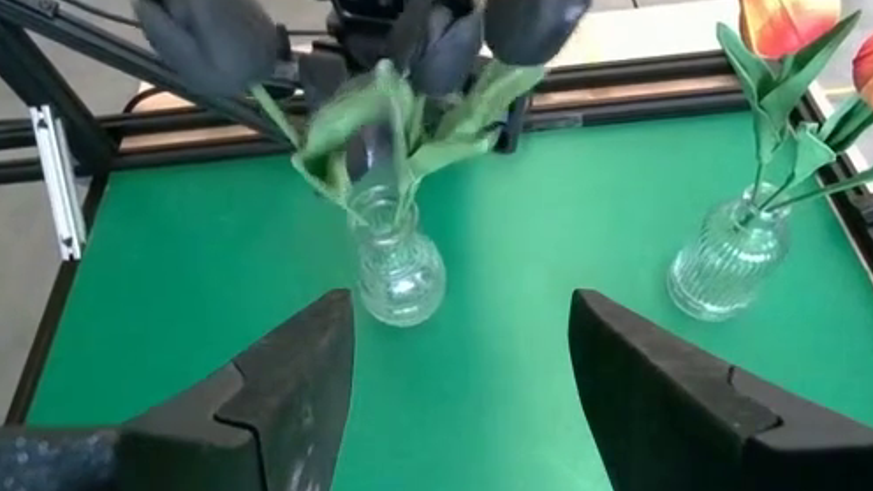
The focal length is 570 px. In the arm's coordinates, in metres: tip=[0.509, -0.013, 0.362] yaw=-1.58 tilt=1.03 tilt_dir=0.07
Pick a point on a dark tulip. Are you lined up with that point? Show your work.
Dark tulip: at (537, 4)
Where the gripper would land if it went straight down: below the picture
Error right in the picture ≈ 0.037 m
Error up in the picture ≈ 0.154 m
Picture right, in the arm's axes = (cos(yaw), sin(yaw)) = (cos(-1.58), sin(-1.58)) = (-0.009, -1.000)
Picture up, in the arm's axes = (-sin(yaw), cos(yaw)) = (1.000, -0.009)
Move = error right × picture right + error up × picture up = 0.037 × (-0.009, -1.000) + 0.154 × (1.000, -0.009) = (0.154, -0.038) m
New position = tip + move = (0.509, -0.013) + (0.154, -0.038) = (0.663, -0.051) m
Length of the move = √(0.154² + (-0.038)²) = 0.159 m
Lined up (within 0.02 m)? 0.159 ≥ 0.02, so no
